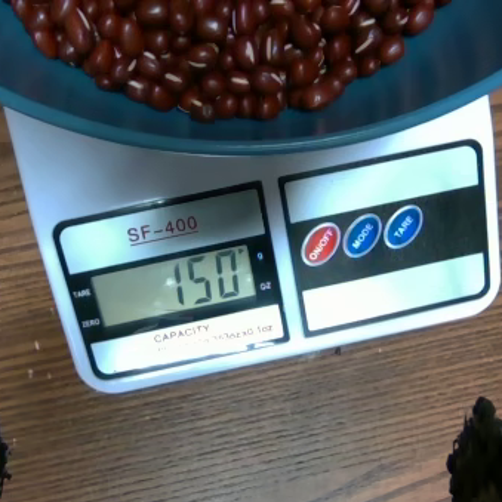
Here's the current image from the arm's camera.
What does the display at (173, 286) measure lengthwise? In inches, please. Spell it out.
Two inches.
